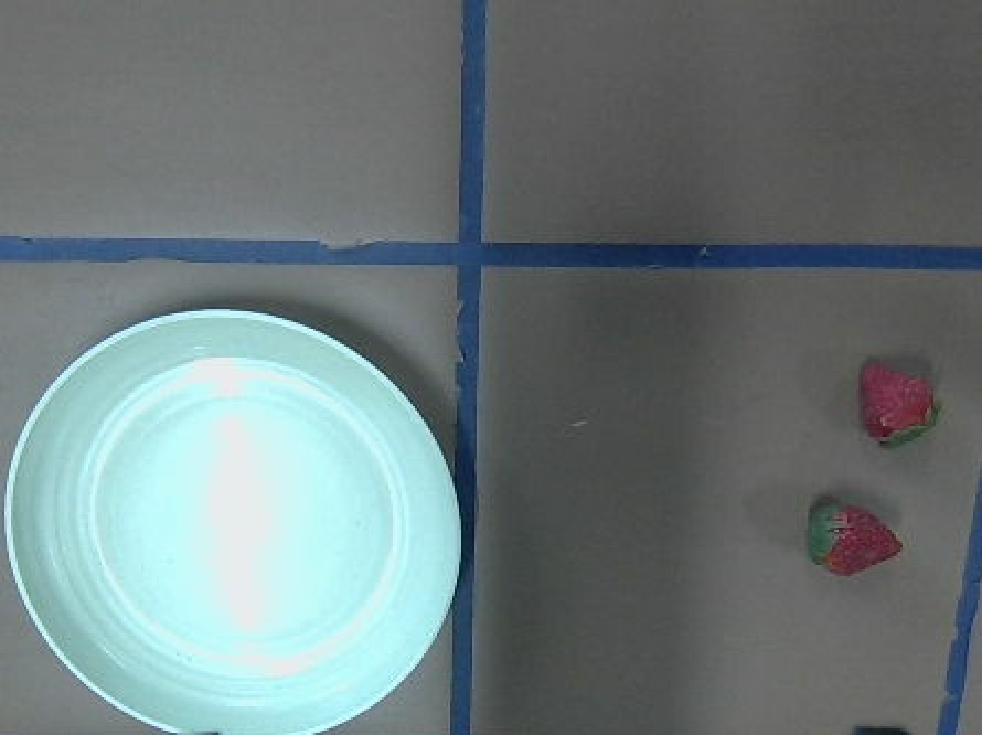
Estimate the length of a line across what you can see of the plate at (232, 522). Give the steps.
Real size ≈ 19.7 cm
Opposite edges: (6, 490), (458, 560)
Size in pixels = √((458 - 6)² + (560 - 490)²) = 457 px
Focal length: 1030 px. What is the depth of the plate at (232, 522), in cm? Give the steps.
Depth = focal length × real size / size in pixels = 1030 × 19.7 / 457 = 44.4 cm
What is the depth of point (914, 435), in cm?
44.0
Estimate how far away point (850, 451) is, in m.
0.464
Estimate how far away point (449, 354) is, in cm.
45.0
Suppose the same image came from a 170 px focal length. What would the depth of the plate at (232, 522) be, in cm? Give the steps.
Depth = focal length × real size / size in pixels = 170 × 19.7 / 457 = 7.3 cm
